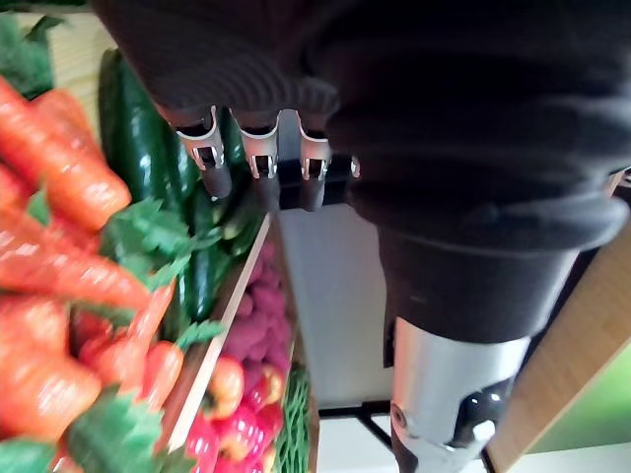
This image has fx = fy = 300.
**Is the spot at (263, 149) located more distant from the camera compared to the spot at (449, 258)?**
yes

**Give the 3D distance separating the spot at (251, 161) and the spot at (263, 149). Measure in centimetres. Leave out the unit.**
1.1

**Report the depth value at the spot at (502, 270). Measure in centimetres. Leave out the unit.**
6.3

**Let me know whether the spot at (228, 224) is farther from the camera than 20cm.**
yes

**The spot at (402, 305) from the spot at (228, 224), distance (centimetres)? Leave out the unit.**
34.7

**Tell me how far into the scene the spot at (402, 305) sits, measured from the camera. Measure in centimetres. Leave out the unit.**
8.2

**I want to know how far the spot at (449, 258) is from the spot at (75, 263). Measure in centimetres. Leave out the unit.**
19.9

